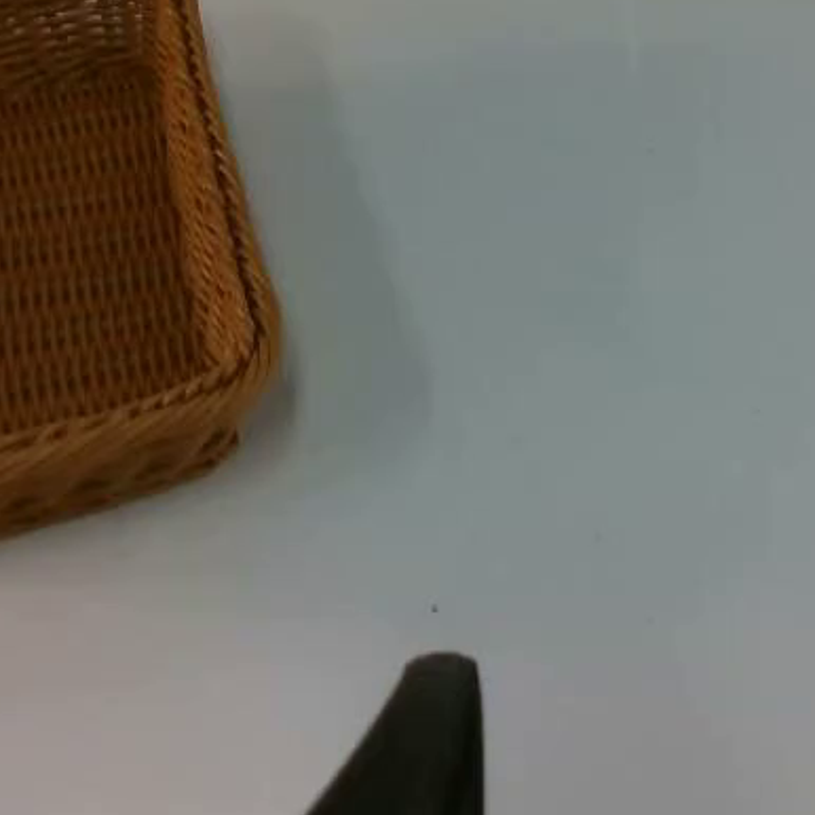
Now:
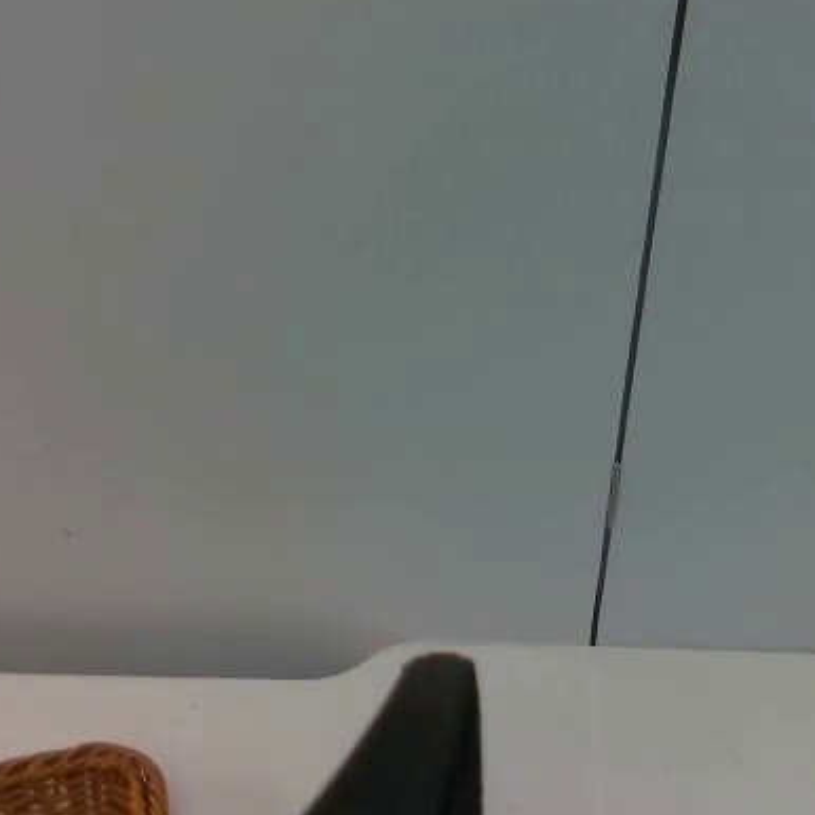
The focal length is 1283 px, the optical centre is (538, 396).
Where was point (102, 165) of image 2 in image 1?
out of view
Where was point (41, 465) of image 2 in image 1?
out of view
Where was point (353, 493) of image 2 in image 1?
out of view
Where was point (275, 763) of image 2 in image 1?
[301, 9]
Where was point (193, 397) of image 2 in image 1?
out of view
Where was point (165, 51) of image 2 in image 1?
out of view
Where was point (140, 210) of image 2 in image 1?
out of view
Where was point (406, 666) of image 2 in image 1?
out of view
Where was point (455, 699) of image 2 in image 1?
on the gripper
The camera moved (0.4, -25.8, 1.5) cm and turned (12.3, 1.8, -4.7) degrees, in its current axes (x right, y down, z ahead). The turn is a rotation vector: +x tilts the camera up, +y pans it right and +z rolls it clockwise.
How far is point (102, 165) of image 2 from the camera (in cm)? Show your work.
Match in image 1: out of view, so can't triangulate
Depth by eye ≈ 55.6 cm
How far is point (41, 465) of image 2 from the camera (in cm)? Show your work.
Match in image 1: out of view, so can't triangulate
Depth by eye ≈ 66.3 cm
